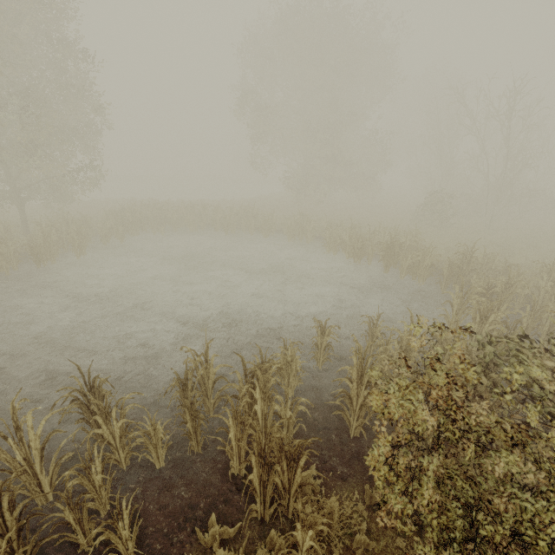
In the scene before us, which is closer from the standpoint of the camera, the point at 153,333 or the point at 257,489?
the point at 257,489

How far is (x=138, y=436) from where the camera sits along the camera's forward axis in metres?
5.50

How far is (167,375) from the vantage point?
711 cm

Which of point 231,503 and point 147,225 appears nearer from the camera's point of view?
point 231,503

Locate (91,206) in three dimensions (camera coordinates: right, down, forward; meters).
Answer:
(-17.29, -6.57, 25.80)

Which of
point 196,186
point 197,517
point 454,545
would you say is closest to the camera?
point 454,545

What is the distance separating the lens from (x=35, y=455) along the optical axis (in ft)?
13.4

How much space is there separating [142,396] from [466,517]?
6.21 metres

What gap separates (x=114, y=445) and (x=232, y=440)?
2061 mm

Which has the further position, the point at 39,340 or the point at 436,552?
the point at 39,340

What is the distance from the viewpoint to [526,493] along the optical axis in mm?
2428

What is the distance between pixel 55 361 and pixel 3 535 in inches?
198

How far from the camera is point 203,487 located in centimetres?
466

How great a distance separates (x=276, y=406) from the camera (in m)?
4.60

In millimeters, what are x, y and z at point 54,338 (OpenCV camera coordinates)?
(-6752, 1849, 8391)

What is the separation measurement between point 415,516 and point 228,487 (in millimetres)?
2956

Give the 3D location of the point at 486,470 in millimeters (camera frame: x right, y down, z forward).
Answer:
(2403, 2223, 3197)

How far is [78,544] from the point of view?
3947mm

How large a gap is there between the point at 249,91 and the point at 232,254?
16.5m

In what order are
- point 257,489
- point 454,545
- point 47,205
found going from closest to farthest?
1. point 454,545
2. point 257,489
3. point 47,205

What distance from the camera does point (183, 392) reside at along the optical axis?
5355 millimetres

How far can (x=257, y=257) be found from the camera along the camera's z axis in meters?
15.8
